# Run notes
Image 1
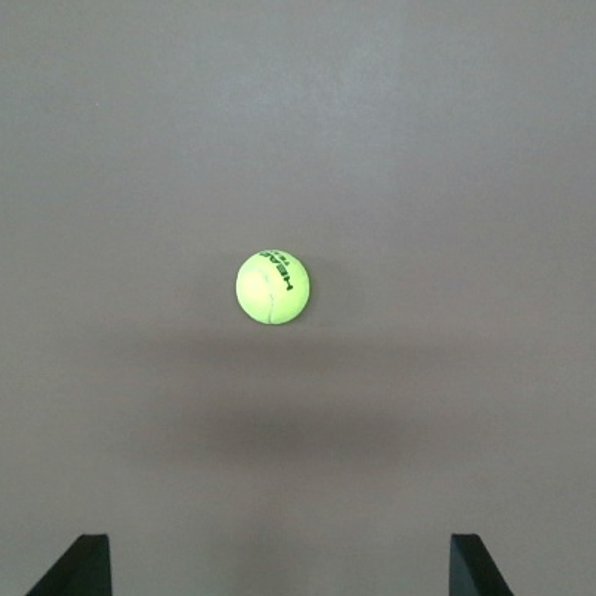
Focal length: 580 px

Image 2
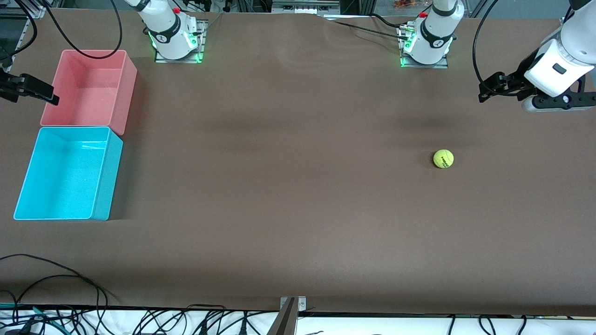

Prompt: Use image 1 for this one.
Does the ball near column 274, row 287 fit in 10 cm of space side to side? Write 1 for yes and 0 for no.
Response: 1

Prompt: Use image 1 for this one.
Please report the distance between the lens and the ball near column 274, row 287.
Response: 49.6 cm

